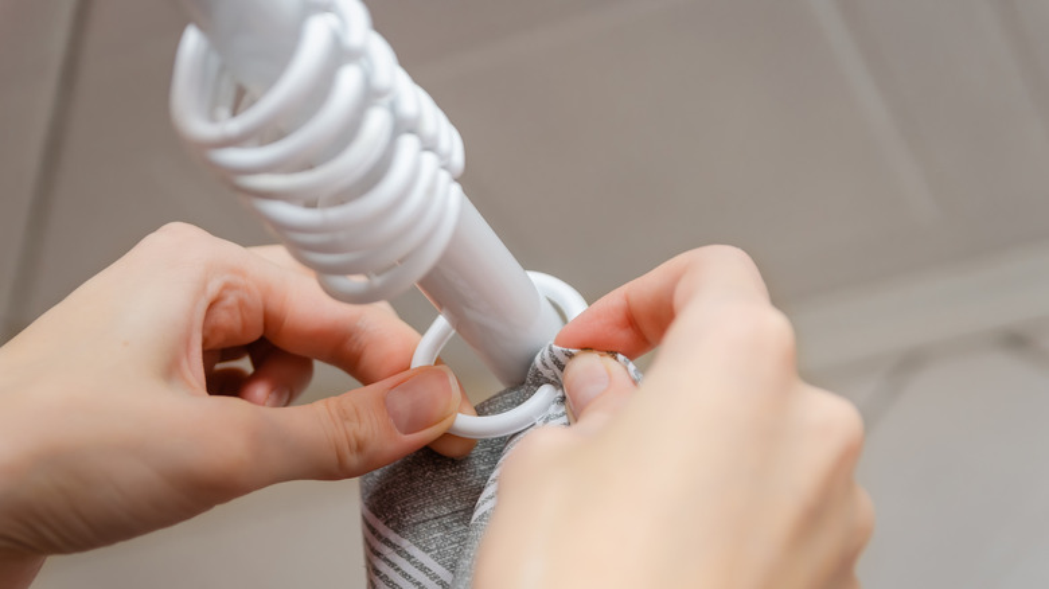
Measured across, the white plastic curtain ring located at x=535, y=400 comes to 5.0 cm.
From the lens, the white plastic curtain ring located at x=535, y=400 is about 36.1 cm away.
